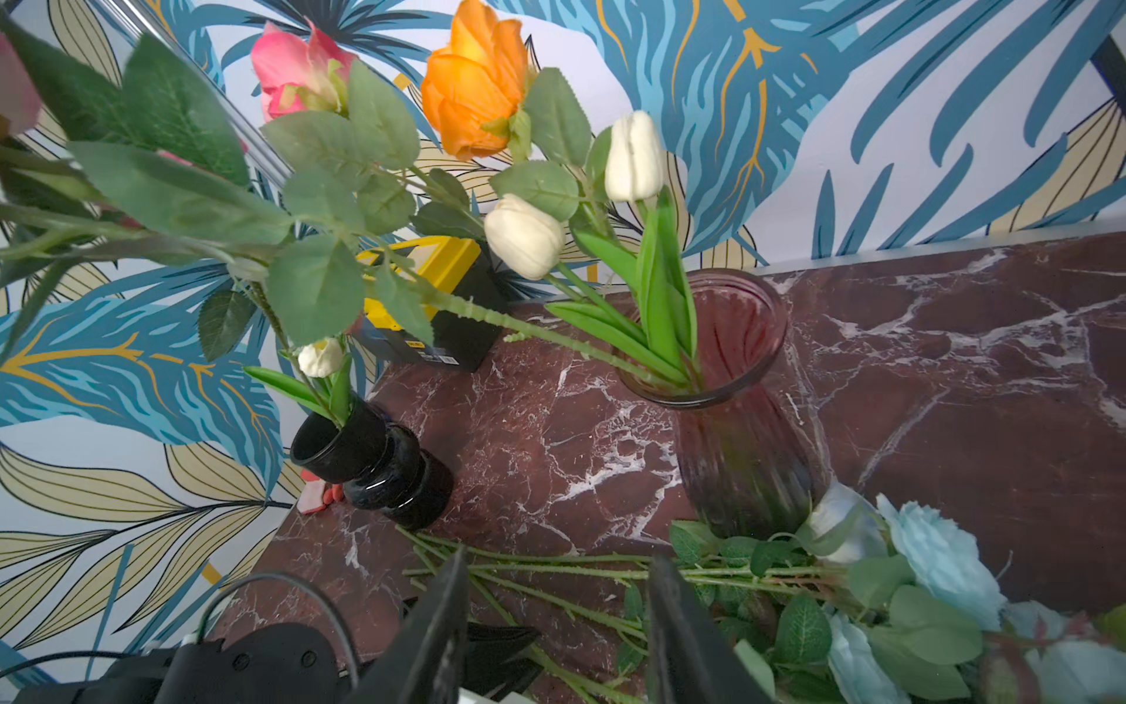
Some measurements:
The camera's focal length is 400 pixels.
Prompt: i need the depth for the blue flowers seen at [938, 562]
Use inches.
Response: 8.6 inches

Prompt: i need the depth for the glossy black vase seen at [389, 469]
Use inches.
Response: 18.9 inches

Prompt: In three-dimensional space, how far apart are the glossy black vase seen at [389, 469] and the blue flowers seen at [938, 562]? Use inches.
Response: 19.2 inches

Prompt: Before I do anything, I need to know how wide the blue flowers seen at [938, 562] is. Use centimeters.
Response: 3.8 centimeters

